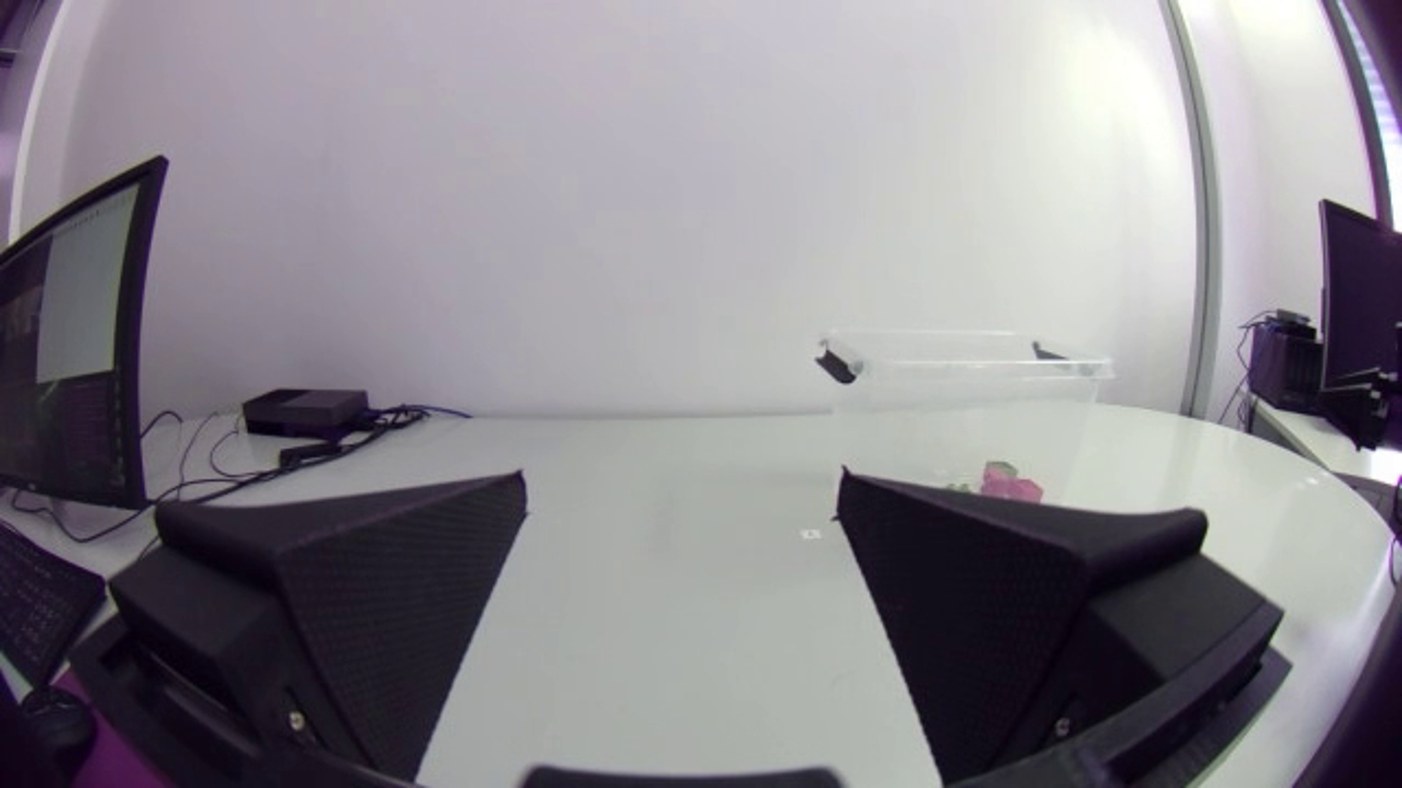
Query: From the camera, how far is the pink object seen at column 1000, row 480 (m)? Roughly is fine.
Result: 0.38 m
